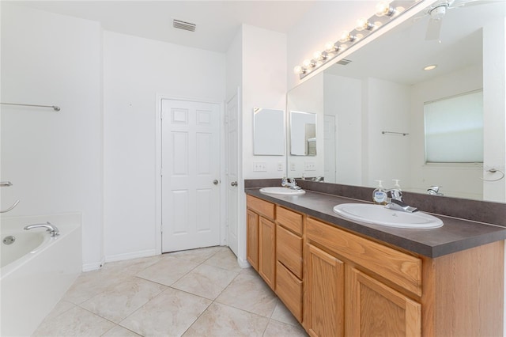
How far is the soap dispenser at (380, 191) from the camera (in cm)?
127.8
